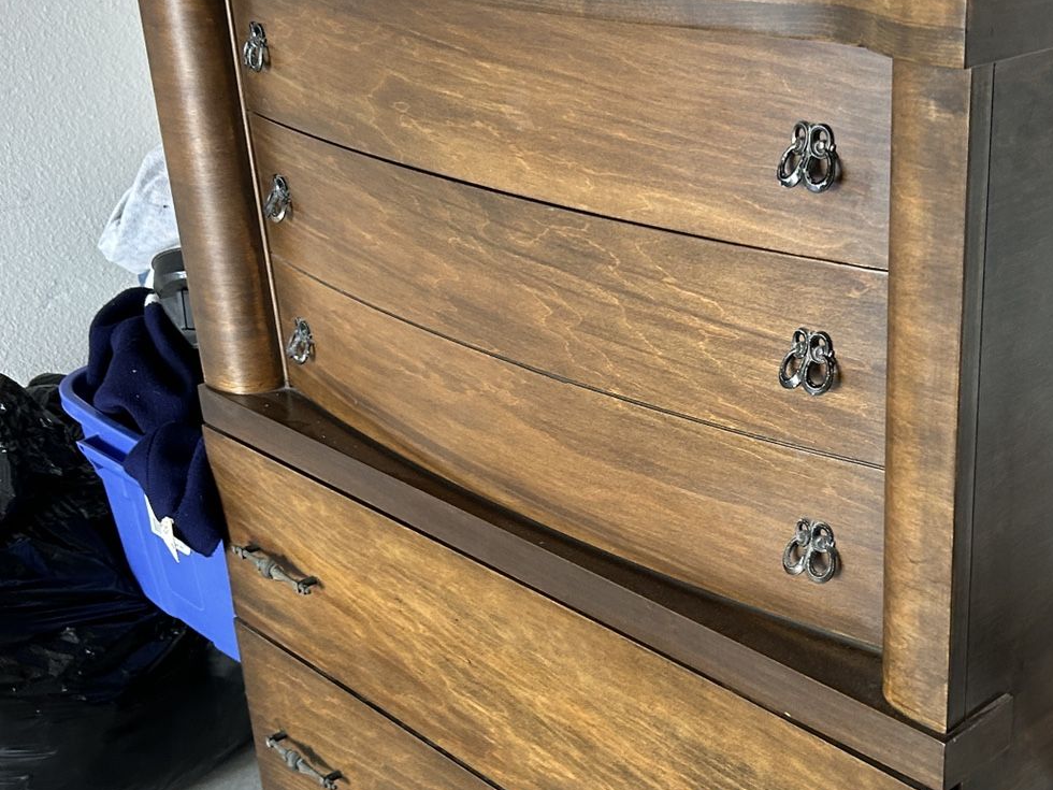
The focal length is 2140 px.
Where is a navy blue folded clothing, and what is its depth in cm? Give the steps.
Pixel: (155, 412)
Opposite edges: (116, 296), (205, 554)
Size in pixels = sqrt((205 - 116)^2 + (554 - 296)^2) = 273 px
Actual size: about 28.8 cm
Depth = focal length * actual size / size in pixels = 2140 * 28.8 / 273 = 225.8 cm
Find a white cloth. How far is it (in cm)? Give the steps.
Pixel: (141, 219)
Opposite edges: (127, 271), (159, 152)
Size in pixels = sqrt((159 - 127)^2 + (271 - 152)^2) = 123 px
Actual size: about 14.9 cm
Depth = focal length * actual size / size in pixels = 2140 * 14.9 / 123 = 259.2 cm
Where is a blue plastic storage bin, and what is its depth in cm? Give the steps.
Pixel: (154, 537)
Opposite edges: (60, 383), (232, 657)
Size in pixels = sqrt((232 - 60)^2 + (657 - 383)^2) = 324 px
Actual size: about 35.2 cm
Depth = focal length * actual size / size in pixels = 2140 * 35.2 / 324 = 232.5 cm
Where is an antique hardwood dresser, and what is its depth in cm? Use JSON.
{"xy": [764, 490], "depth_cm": 155.9}
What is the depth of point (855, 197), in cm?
143.0
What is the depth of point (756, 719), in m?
1.57
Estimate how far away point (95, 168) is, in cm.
270.1
